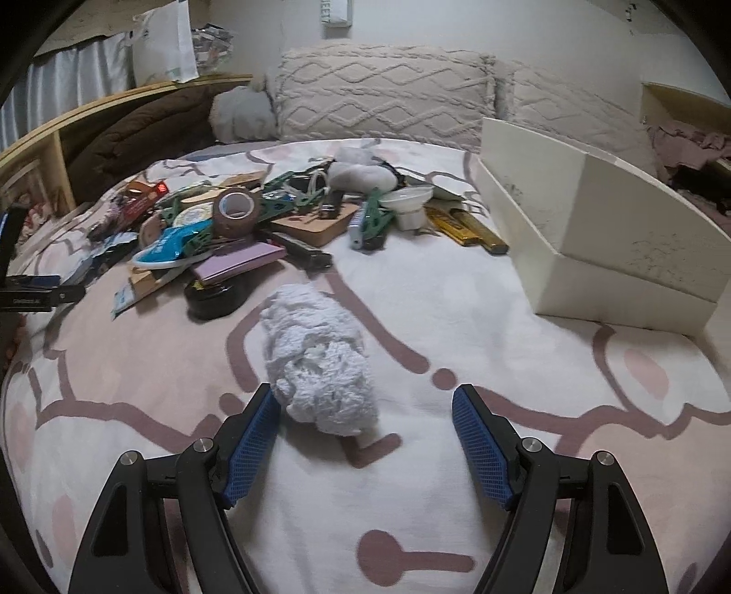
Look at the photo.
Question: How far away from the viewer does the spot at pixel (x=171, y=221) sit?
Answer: The camera is separated from the spot at pixel (x=171, y=221) by 266 mm.

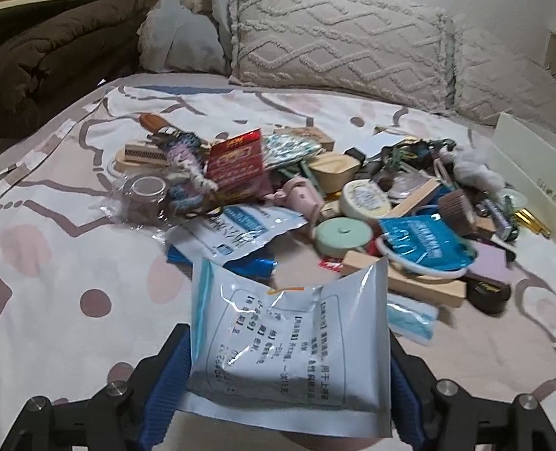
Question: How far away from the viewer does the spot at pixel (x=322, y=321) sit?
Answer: The camera is separated from the spot at pixel (x=322, y=321) by 106 mm.

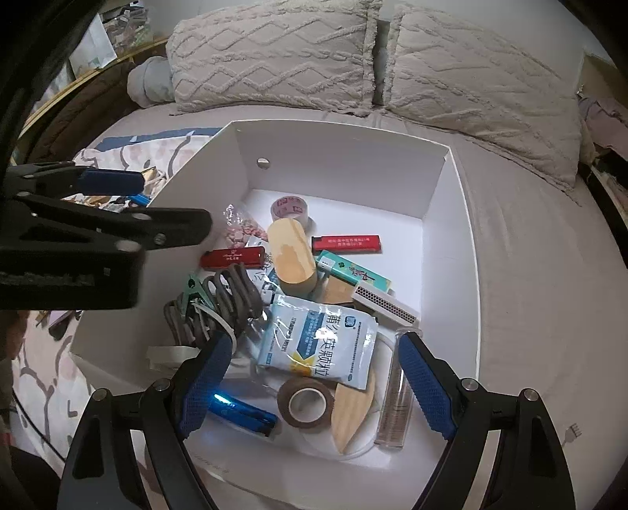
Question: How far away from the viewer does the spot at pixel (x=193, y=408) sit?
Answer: The camera is separated from the spot at pixel (x=193, y=408) by 66 mm.

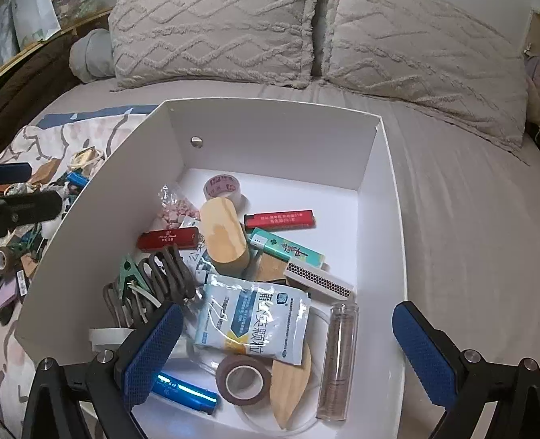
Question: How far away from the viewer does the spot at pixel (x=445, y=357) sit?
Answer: The camera is separated from the spot at pixel (x=445, y=357) by 56 mm.

